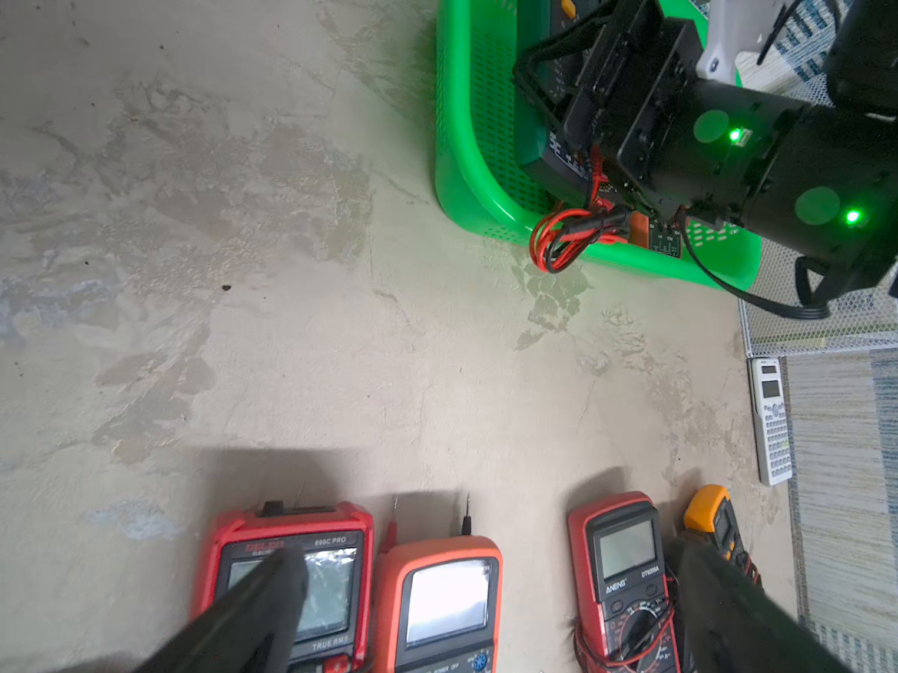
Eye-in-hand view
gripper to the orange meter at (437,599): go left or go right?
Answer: left
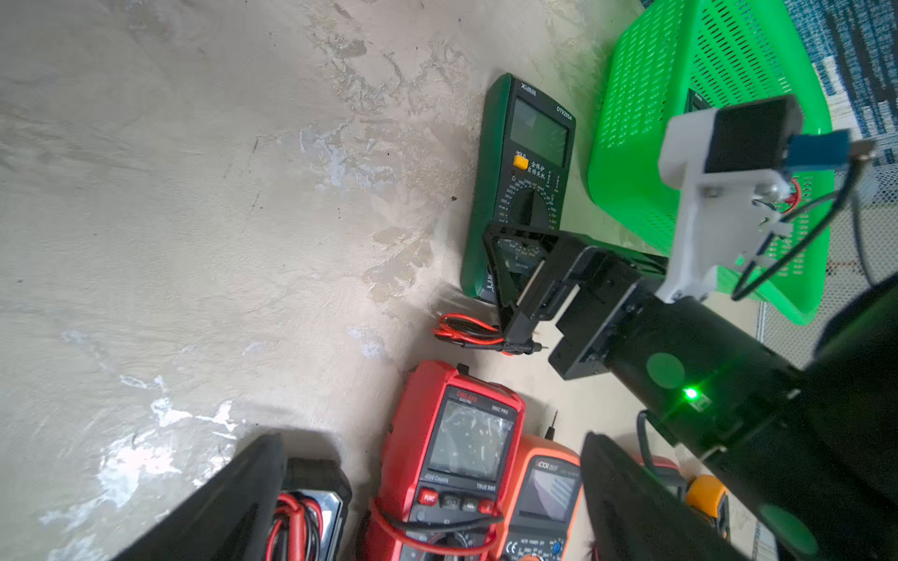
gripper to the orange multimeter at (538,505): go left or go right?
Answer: right
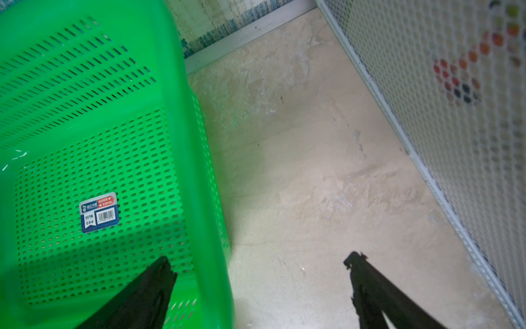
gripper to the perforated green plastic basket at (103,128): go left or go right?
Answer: left
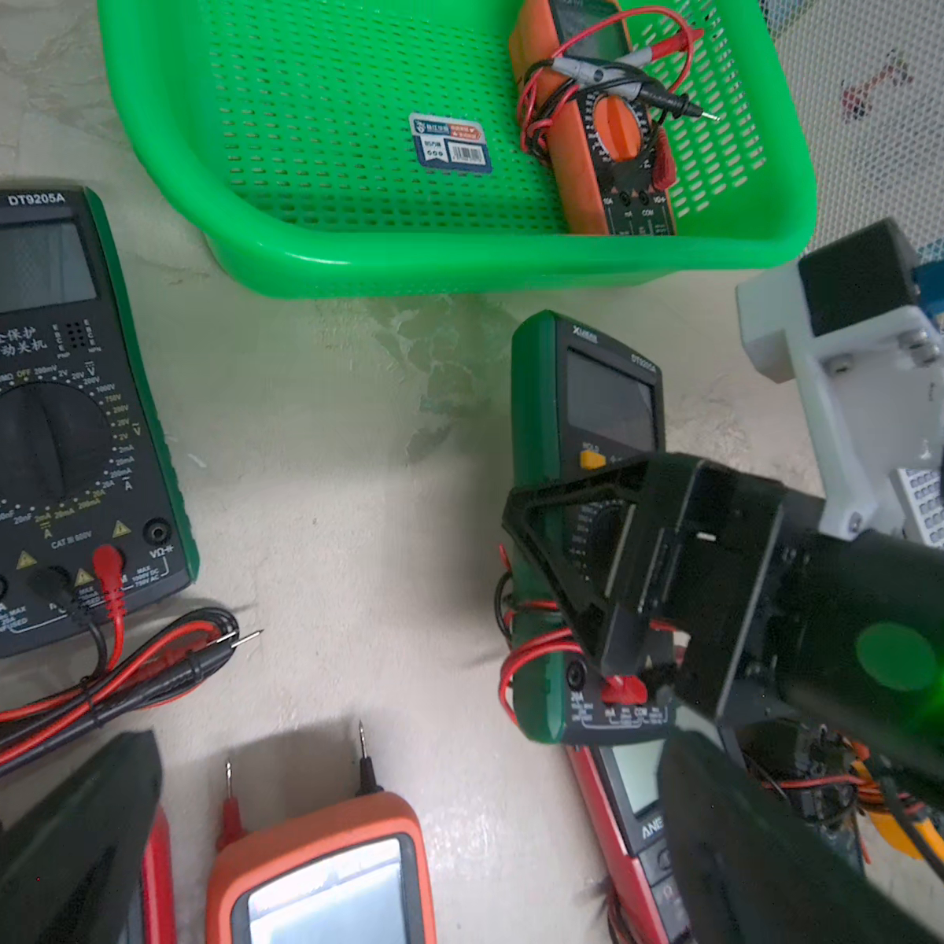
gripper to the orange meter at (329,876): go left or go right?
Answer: left
